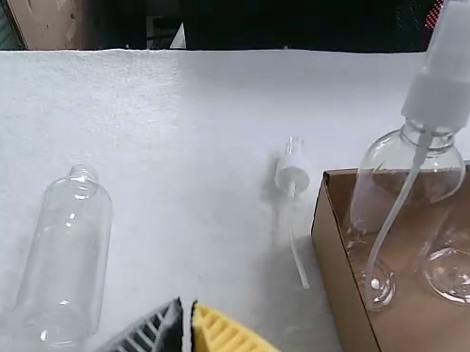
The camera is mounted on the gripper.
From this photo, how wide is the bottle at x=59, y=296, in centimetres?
~4.9 cm

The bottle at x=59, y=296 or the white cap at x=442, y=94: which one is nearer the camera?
The white cap

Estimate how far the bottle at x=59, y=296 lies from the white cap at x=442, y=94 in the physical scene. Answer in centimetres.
~20.8 cm

